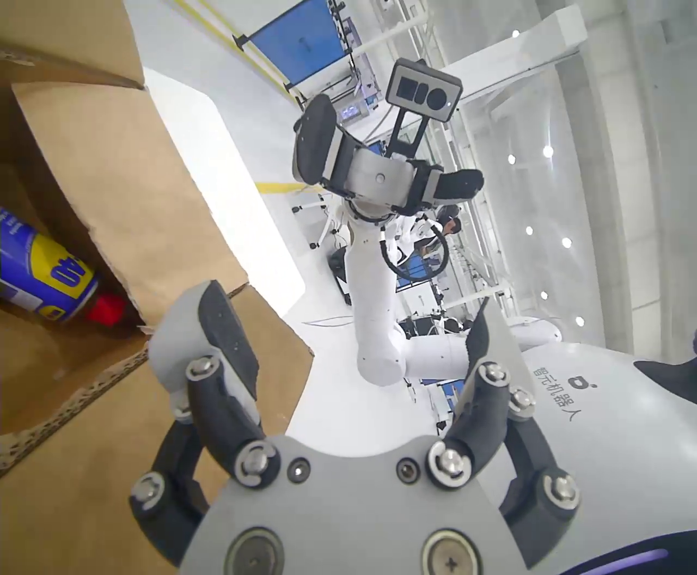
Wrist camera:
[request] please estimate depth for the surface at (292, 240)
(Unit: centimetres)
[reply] 239.8 centimetres
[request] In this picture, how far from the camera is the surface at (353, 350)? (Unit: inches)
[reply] 112.1 inches
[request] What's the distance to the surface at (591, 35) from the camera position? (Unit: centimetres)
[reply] 298.8 centimetres
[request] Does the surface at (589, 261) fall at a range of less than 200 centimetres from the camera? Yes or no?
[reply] no
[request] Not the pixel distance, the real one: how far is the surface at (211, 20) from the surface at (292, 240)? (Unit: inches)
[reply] 83.9 inches
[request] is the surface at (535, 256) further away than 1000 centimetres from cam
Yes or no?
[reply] no
